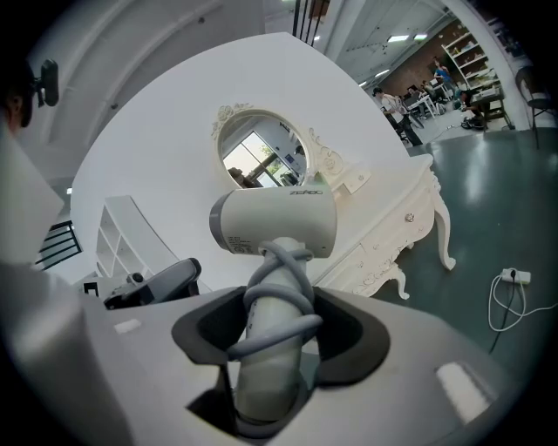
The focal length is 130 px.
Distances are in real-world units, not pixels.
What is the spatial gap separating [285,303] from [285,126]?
0.85m

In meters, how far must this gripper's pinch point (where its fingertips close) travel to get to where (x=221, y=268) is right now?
0.92

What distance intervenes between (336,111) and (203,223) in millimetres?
1085

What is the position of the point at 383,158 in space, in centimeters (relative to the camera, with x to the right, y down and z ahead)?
(68.1, -41.8, 69.4)

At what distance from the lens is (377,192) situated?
0.58 metres

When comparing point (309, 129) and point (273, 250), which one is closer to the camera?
point (273, 250)

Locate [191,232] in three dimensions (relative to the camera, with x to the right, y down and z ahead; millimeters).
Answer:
(-607, 71, 797)

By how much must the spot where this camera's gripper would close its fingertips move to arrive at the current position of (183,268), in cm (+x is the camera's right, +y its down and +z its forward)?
(-10.0, -0.1, 1.5)

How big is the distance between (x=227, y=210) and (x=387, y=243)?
0.51 meters

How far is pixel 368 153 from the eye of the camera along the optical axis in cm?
68.4

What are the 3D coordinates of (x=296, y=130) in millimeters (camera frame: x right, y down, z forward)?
(91, -511, 644)

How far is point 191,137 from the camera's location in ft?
2.04

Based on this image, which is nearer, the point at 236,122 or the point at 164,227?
the point at 236,122

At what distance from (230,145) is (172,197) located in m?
0.52

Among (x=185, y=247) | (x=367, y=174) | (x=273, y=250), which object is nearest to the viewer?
(x=273, y=250)

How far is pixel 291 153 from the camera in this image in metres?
0.72

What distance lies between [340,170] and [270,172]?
1.343 ft

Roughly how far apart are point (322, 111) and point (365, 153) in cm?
36.7

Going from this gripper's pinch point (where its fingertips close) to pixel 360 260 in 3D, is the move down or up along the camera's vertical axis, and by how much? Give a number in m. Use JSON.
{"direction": "down", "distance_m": 0.074}

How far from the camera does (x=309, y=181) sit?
0.65 meters

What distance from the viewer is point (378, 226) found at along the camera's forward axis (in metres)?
0.37

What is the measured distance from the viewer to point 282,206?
0.11 meters

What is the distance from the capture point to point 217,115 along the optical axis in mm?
587

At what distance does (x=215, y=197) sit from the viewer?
0.73 metres

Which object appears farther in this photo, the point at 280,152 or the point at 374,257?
the point at 280,152

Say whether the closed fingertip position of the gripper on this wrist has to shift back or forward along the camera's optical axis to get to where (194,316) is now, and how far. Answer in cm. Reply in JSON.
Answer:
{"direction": "back", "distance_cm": 5.4}

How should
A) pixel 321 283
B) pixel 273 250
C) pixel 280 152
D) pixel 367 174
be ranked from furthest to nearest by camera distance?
pixel 280 152
pixel 367 174
pixel 321 283
pixel 273 250
